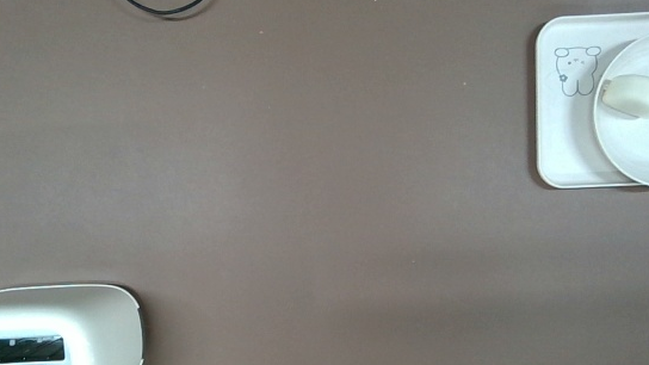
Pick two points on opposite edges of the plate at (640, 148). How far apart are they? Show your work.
True size ≈ 17.1 cm
Opposite edges: (628, 44), (628, 177)
Size in pixels = 177 − 44 = 133 px
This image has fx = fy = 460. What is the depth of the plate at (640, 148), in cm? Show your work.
Distance from the camera = focal length × true size / size in pixels = 460 × 17.1 / 133 = 59.1 cm
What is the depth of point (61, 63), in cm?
61.3
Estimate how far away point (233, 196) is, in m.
0.62
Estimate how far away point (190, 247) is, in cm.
62.6
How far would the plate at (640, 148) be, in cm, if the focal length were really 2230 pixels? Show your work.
Distance from the camera = focal length × true size / size in pixels = 2230 × 17.1 / 133 = 286.7 cm
